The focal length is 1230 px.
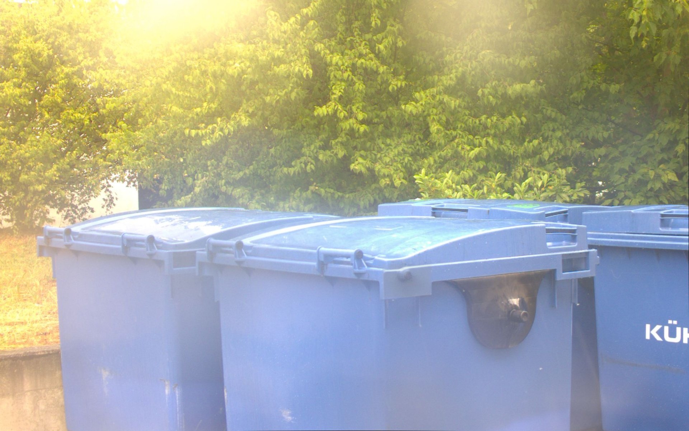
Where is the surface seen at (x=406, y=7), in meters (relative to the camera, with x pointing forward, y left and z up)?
(10.16, -0.53, 1.67)

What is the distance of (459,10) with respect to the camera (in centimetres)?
1243

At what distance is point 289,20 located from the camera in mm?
10134

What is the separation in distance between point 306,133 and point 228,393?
18.6 ft

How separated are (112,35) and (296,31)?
589 cm

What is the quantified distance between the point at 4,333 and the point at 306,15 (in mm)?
3894

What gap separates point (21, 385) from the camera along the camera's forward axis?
5.74 m

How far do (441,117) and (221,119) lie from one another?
2631mm

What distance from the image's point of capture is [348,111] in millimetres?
9709

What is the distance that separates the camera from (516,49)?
10047 millimetres

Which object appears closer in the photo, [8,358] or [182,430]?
[182,430]

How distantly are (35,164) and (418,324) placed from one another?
10940 millimetres

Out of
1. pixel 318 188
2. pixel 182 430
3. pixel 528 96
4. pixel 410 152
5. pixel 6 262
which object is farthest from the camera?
pixel 6 262

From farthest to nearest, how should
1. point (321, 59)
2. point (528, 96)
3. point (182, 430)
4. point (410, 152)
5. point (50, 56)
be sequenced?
point (50, 56)
point (321, 59)
point (410, 152)
point (528, 96)
point (182, 430)

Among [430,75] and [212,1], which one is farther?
[212,1]

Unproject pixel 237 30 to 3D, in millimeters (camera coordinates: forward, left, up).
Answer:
(11010, 936, 1604)

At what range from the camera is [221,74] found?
995cm

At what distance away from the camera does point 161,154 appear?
1237 cm

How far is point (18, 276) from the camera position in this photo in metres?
10.4

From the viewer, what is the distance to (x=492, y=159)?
8.98 metres

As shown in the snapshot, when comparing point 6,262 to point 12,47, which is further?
point 12,47

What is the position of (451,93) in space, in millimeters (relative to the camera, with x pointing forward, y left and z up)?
(9398, -834, 895)

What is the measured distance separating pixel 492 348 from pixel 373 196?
6140mm
